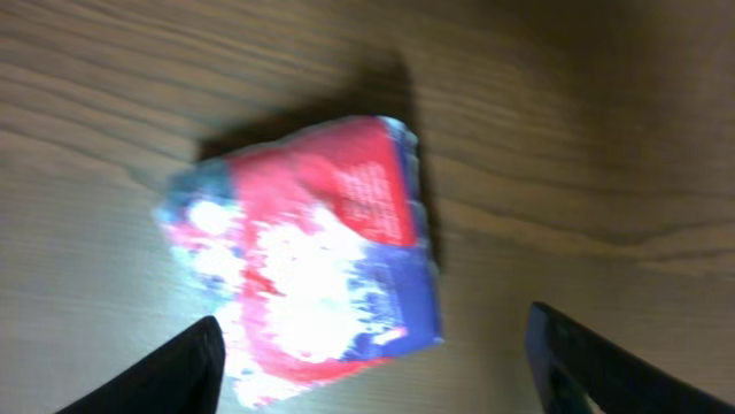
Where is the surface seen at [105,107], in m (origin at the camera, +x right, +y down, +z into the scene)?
(-0.141, -0.053, 0.200)

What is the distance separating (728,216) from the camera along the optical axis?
27.6cm

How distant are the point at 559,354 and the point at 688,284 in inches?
11.89

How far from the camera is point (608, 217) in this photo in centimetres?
26.2

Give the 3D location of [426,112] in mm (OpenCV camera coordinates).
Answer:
(38, -56, 225)

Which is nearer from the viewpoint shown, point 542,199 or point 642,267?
point 542,199

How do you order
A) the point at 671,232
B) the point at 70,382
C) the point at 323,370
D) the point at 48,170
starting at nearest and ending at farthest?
the point at 323,370 → the point at 48,170 → the point at 70,382 → the point at 671,232

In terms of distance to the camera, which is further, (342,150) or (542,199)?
(542,199)

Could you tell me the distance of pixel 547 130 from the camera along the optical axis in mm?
238

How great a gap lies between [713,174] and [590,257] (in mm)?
105

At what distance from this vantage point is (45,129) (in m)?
0.20

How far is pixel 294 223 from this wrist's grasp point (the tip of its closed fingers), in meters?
0.08

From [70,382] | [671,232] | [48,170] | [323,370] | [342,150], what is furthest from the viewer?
[671,232]

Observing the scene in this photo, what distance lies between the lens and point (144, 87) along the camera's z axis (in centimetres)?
20.0

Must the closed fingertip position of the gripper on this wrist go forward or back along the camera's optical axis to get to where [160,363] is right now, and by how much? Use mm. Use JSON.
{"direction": "back", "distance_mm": 28}

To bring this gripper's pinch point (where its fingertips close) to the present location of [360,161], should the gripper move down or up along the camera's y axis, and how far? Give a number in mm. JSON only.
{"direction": "up", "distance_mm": 54}

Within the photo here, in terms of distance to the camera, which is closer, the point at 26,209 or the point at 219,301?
the point at 219,301

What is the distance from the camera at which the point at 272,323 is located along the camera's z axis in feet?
0.58

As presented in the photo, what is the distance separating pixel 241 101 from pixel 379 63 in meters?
0.08

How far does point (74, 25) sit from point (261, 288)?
16.5cm

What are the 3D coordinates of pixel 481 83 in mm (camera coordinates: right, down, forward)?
(71, -74, 225)

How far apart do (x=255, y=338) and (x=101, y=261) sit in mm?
119

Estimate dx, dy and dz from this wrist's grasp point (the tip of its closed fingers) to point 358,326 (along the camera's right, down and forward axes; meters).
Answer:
(-0.002, 0.023, 0.085)

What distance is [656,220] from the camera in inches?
10.57

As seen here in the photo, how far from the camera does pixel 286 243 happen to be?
0.17 metres

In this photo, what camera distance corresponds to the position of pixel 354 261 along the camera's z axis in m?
0.17

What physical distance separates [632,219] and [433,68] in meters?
0.18
